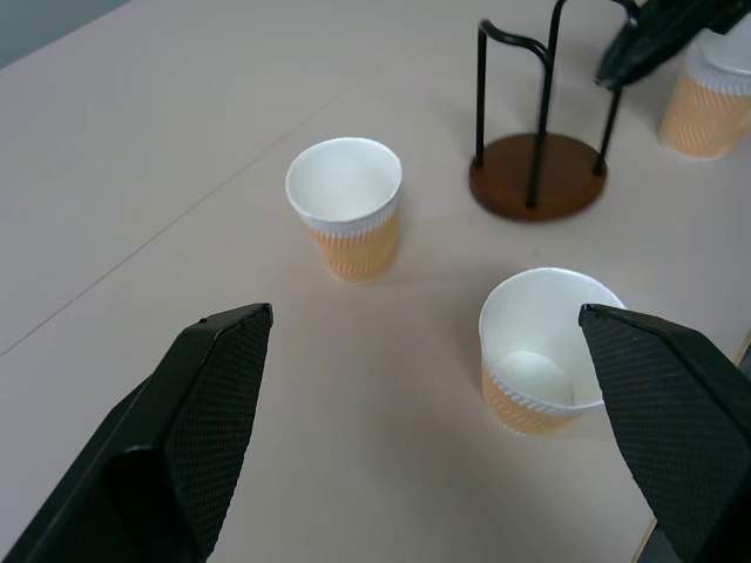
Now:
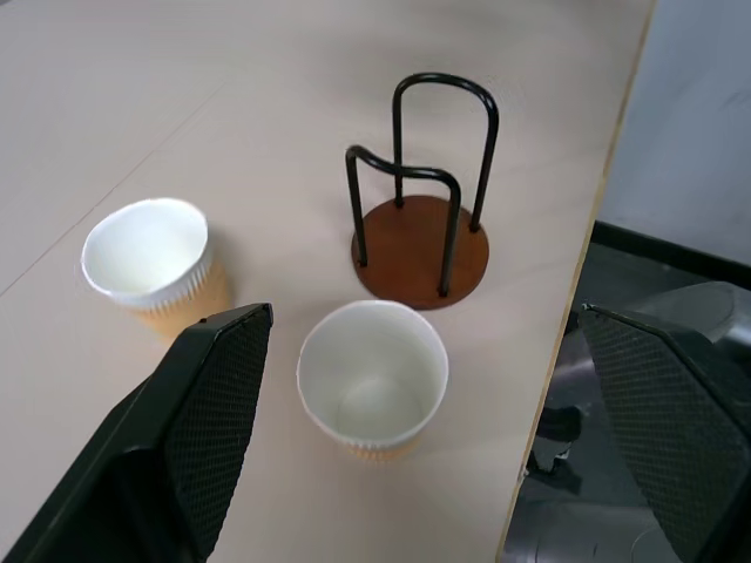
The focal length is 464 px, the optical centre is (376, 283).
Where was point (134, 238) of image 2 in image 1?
[331, 170]
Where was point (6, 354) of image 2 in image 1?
[198, 255]
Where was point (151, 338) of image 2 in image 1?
[321, 266]
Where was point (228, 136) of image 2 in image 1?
[412, 93]
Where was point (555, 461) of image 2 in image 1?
hidden
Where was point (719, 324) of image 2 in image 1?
out of view
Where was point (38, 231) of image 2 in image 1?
[233, 155]
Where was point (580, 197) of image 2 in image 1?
out of view
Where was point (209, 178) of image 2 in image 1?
[390, 130]
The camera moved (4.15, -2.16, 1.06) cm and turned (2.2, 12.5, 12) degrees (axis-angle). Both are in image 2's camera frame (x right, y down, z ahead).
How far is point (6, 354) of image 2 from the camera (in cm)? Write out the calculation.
Same point in image 1: (198, 255)
Lens distortion: too large to triangulate
Depth by eye ≈ 32.5 cm
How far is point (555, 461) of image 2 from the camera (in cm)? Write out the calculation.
Same point in image 1: hidden, so can't triangulate
Depth by eye ≈ 85.3 cm
